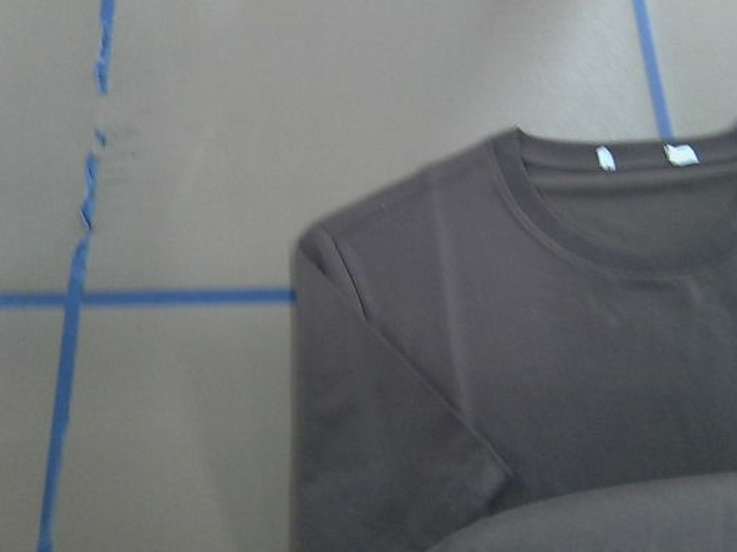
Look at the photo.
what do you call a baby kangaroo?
A joey
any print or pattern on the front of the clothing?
No, the part in view is plain, with just some faint creases.
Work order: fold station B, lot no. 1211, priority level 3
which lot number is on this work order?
The lot number is 1211.
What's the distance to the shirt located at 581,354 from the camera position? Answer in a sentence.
The range from the camera to the shirt located at 581,354 is 0.419 m.
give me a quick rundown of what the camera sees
A dark grey garment with a round neckline lies on a plain light grey-beige surface, running off the right and bottom of the frame. Blue strips cross the surface in a grid, and one on the left is torn in places. A smooth grey shape also covers part of the bottom right corner.
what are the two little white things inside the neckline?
They look like small tags or labels at the back of the collar.
